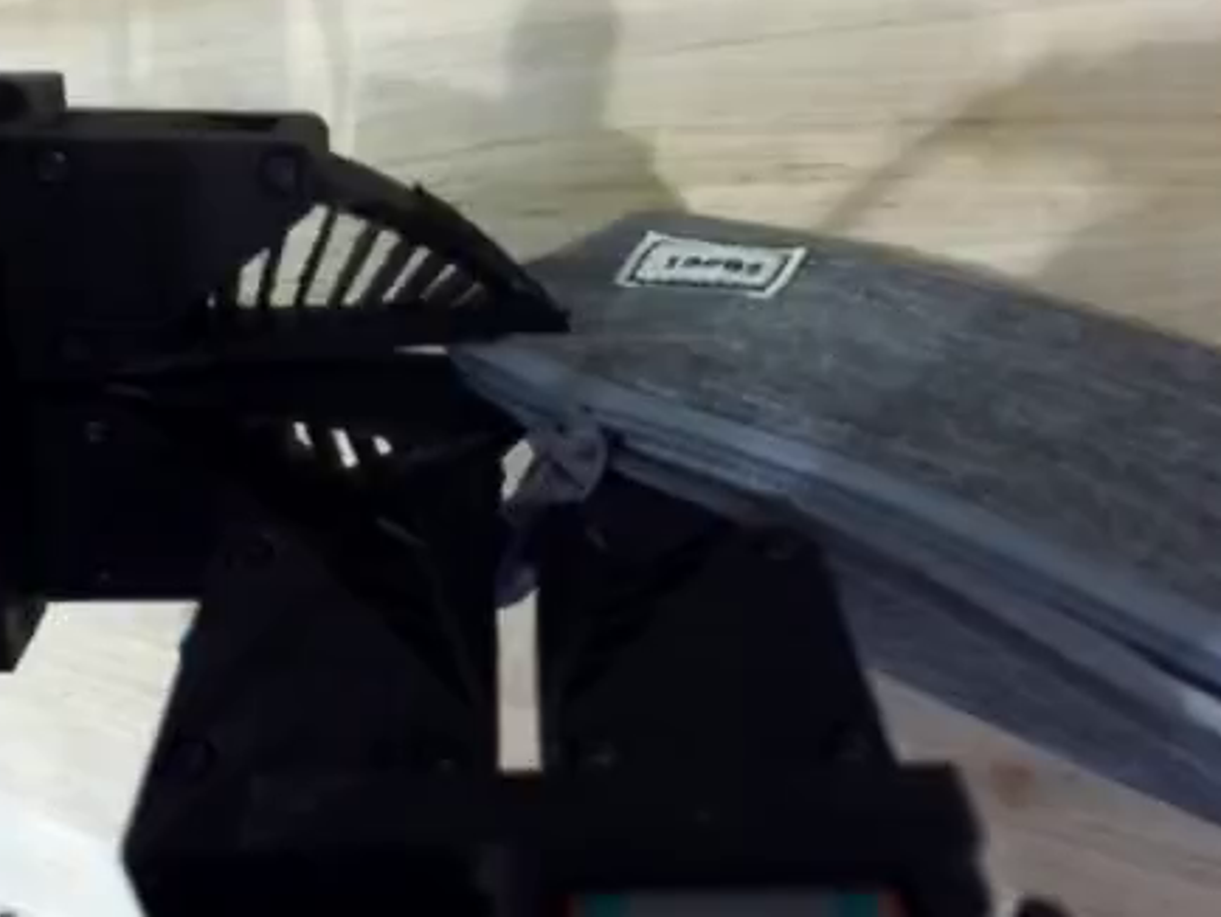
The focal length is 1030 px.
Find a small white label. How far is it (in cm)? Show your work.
Position in the image: (673, 260)
Opposite edges: (627, 257), (795, 272)
Size in the image = √((795 − 627)² + (272 − 257)²) = 169 px
Physical size ≈ 3.7 cm
Distance = focal length × physical size ÷ size in the image = 1030 × 3.7 ÷ 169 = 22.6 cm
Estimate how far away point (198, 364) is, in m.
0.176
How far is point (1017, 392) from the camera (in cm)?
19.4
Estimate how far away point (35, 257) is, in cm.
16.1
